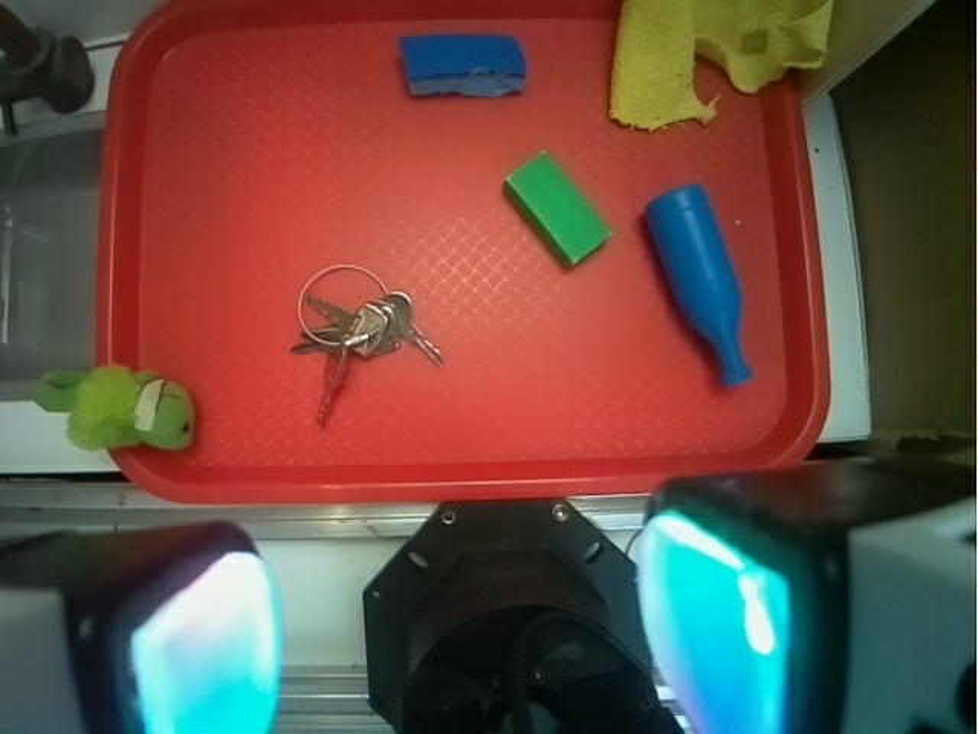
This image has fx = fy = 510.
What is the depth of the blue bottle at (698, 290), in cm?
27.8
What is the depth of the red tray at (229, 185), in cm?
31.2
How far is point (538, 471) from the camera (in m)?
0.292
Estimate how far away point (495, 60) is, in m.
0.302
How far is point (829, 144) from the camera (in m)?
0.317
